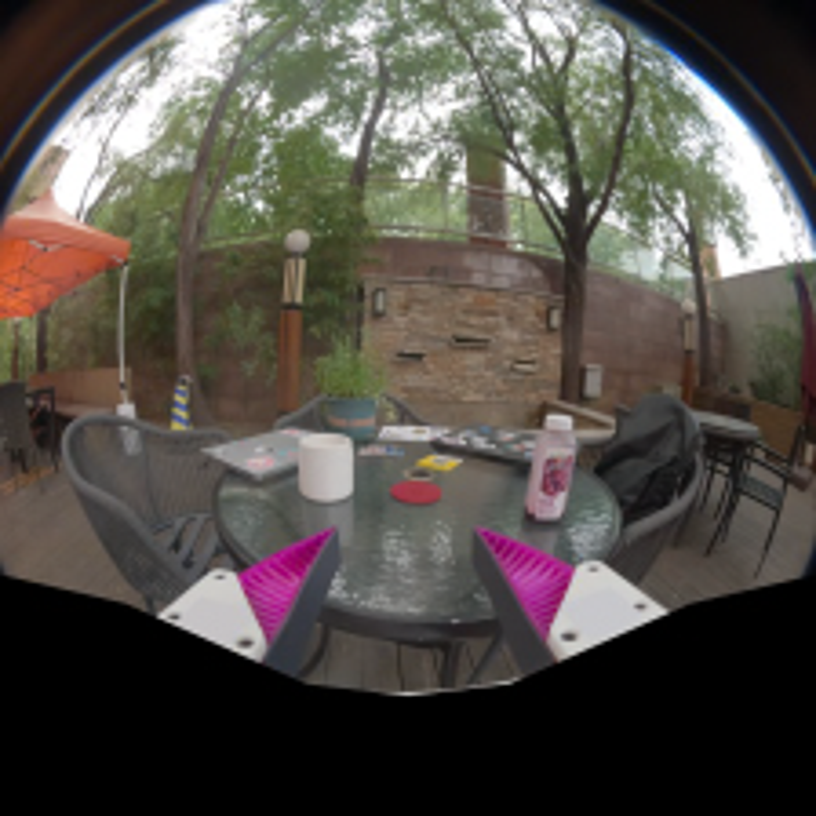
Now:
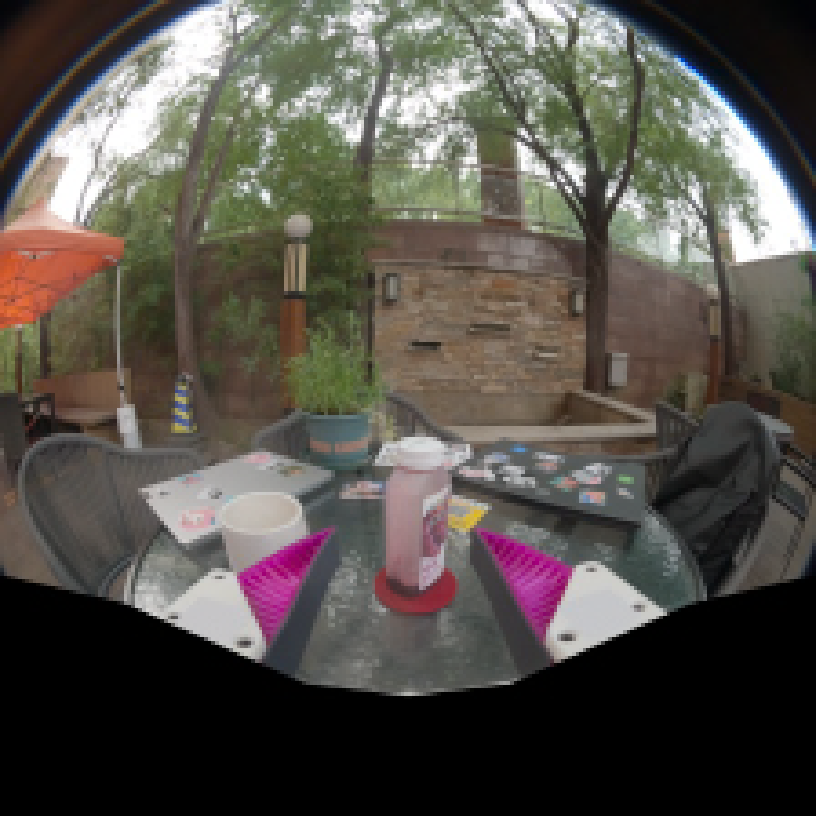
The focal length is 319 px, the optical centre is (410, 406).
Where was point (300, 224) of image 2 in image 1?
[299, 239]
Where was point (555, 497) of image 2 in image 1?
[507, 454]
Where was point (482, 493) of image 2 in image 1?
[457, 453]
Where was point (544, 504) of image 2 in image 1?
[498, 458]
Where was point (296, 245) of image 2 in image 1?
[296, 259]
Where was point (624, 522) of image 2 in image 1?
hidden
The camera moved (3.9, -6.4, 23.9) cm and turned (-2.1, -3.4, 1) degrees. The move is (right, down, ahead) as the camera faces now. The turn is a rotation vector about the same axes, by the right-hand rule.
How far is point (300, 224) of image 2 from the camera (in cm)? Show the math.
Same point in image 1: (299, 239)
Lens distortion: too large to triangulate
Depth ≈ 213.2 cm
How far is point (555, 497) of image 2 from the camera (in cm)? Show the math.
Same point in image 1: (507, 454)
Lens distortion: too large to triangulate
Depth ≈ 46.6 cm
